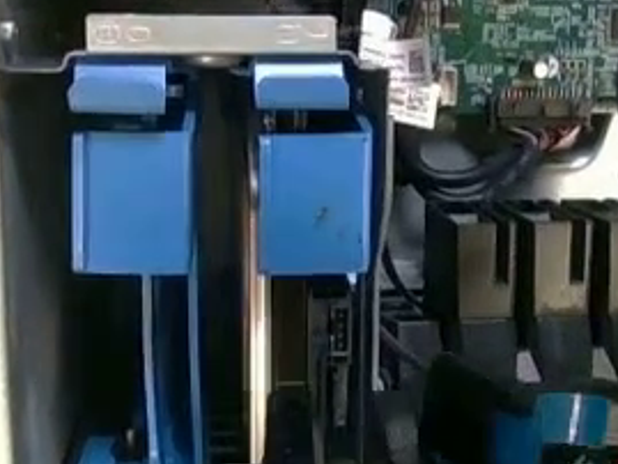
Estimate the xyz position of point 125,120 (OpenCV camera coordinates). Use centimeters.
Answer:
(-3.4, -2.1, 16.4)

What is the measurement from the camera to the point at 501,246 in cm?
24.2

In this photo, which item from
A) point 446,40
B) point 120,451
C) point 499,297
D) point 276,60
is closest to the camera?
point 276,60

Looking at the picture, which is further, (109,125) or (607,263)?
(607,263)

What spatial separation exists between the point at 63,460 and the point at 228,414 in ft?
0.139

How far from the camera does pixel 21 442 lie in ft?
0.553

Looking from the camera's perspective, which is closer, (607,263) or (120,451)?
(120,451)

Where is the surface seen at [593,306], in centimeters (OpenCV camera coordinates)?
(7.7, 2.0, 25.1)

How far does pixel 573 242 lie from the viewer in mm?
242

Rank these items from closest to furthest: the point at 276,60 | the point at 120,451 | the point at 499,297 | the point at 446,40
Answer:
1. the point at 276,60
2. the point at 120,451
3. the point at 499,297
4. the point at 446,40

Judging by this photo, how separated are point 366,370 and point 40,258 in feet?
0.224

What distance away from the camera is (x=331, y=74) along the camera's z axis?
15.8 centimetres

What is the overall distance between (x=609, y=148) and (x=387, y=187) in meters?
0.185

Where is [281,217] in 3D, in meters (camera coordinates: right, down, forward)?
(-0.005, -0.003, 0.167)

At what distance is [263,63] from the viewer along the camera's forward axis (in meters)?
0.163

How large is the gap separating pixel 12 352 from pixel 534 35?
0.213 meters

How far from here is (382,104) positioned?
16.7 centimetres

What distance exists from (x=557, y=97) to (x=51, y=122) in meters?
0.195

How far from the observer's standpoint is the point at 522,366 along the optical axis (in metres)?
0.245

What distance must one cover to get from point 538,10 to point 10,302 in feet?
0.700

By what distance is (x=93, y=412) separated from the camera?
23.5 centimetres

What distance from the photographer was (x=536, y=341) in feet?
0.807
